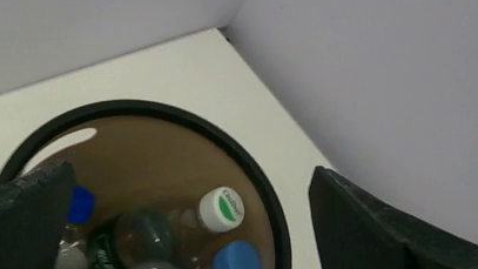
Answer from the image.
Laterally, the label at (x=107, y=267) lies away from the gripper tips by 84 millimetres to the left.
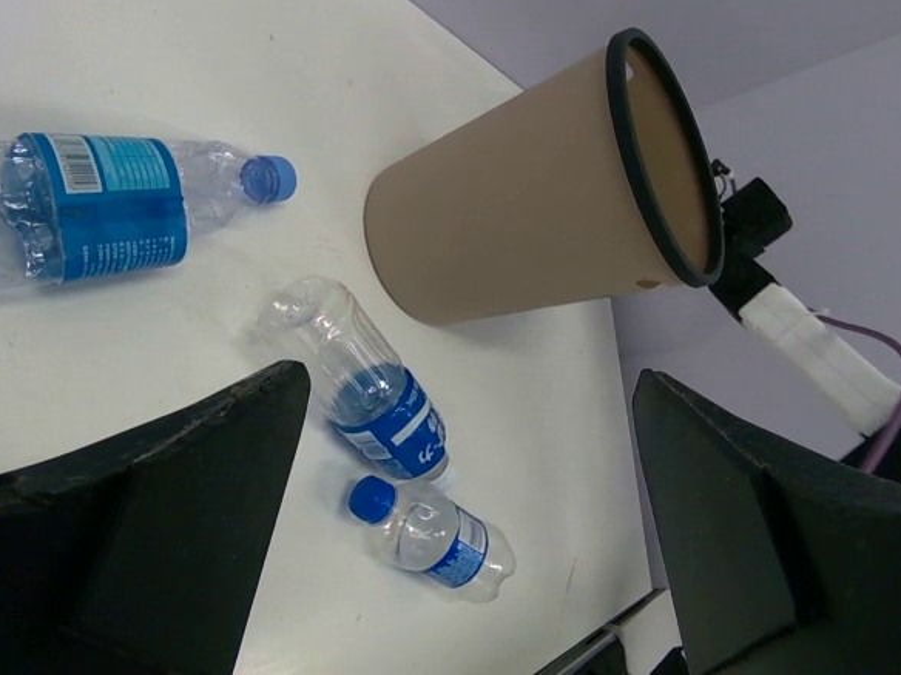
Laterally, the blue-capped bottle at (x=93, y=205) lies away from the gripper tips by 187 millimetres to the left.
